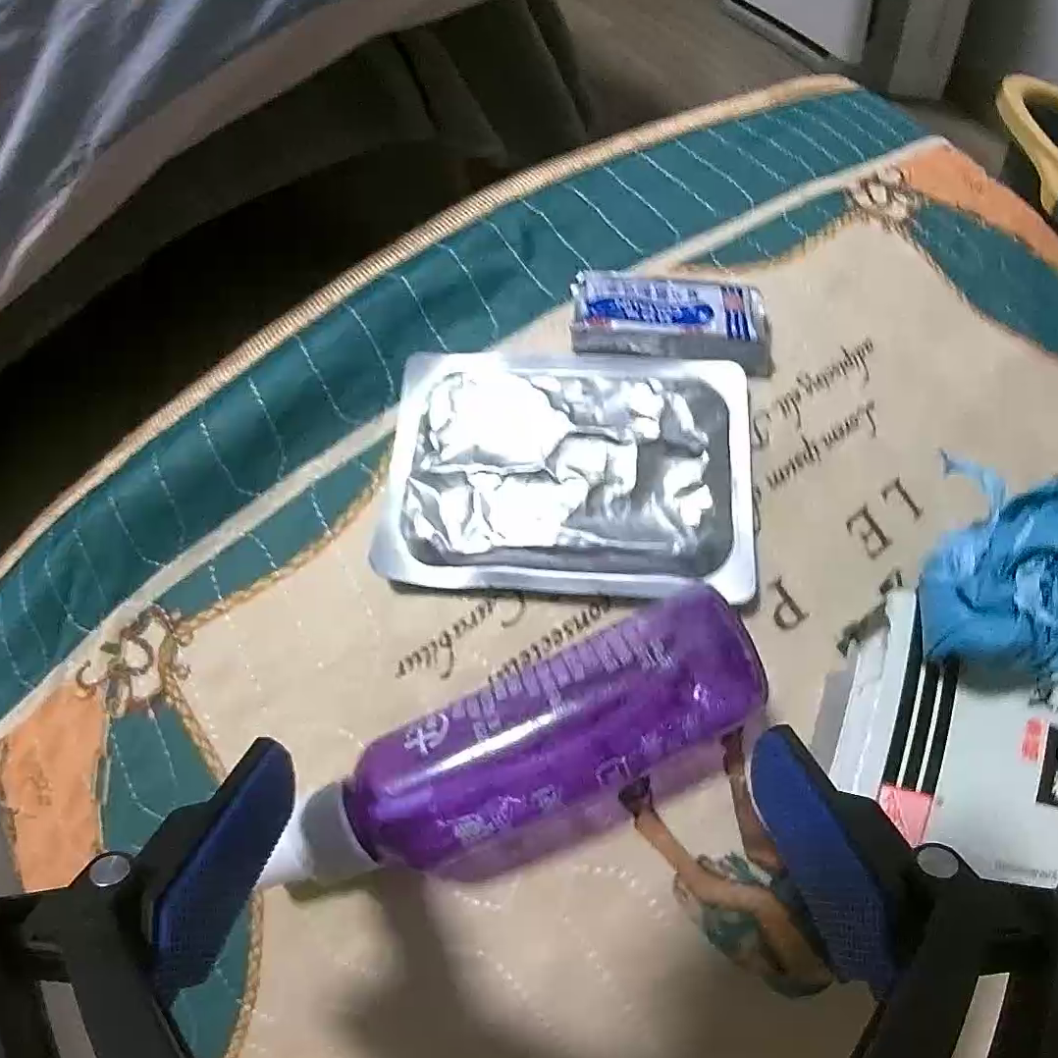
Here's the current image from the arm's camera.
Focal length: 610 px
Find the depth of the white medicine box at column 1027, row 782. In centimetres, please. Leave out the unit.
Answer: 10.0
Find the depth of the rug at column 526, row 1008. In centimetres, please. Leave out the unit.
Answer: 11.8
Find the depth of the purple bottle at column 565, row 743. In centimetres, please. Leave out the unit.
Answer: 11.5
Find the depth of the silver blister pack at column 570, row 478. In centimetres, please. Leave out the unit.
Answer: 14.8
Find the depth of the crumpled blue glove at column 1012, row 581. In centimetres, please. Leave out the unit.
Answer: 9.6
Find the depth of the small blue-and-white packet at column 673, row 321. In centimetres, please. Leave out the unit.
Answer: 15.7
